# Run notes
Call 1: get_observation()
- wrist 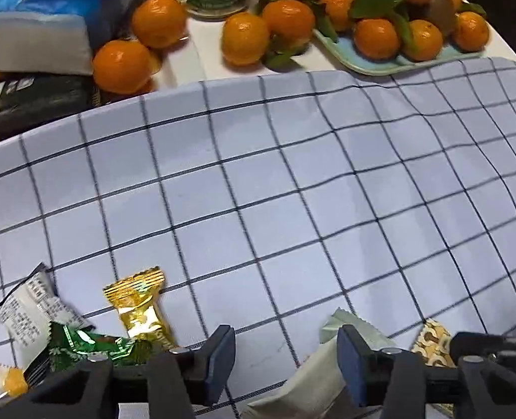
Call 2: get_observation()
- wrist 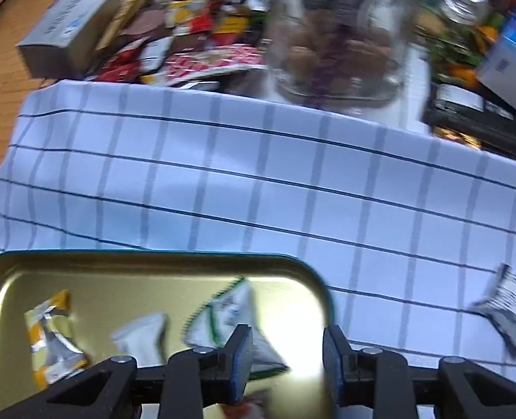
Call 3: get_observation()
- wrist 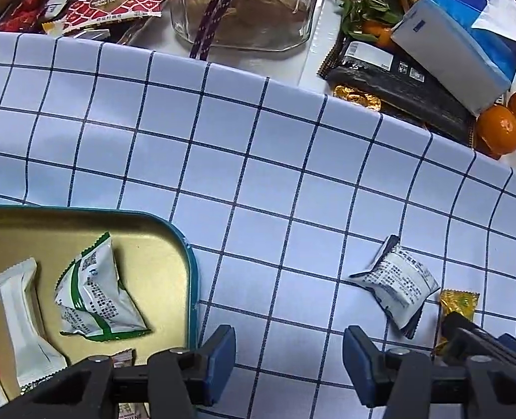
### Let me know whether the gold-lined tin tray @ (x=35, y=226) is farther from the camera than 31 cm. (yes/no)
No

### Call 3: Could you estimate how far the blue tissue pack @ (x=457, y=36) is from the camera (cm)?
I'd say 23.5 cm.

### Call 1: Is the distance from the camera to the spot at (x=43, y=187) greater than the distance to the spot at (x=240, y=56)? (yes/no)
No

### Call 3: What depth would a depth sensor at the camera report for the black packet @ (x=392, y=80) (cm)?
Depth: 28.0 cm.

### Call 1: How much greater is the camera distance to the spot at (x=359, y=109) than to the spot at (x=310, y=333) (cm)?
Around 6.7 cm, I think.

